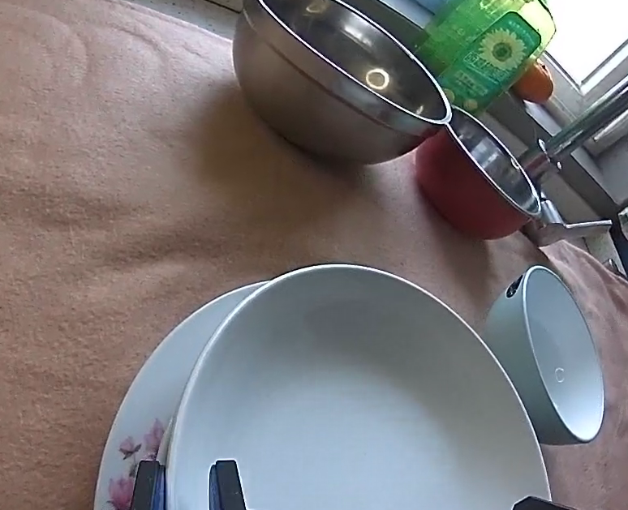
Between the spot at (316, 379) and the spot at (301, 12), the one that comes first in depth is the spot at (316, 379).
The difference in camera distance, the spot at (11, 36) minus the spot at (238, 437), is 86 millimeters.
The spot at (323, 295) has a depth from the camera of 163 millimeters.
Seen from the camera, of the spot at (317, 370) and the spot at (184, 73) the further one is the spot at (184, 73).
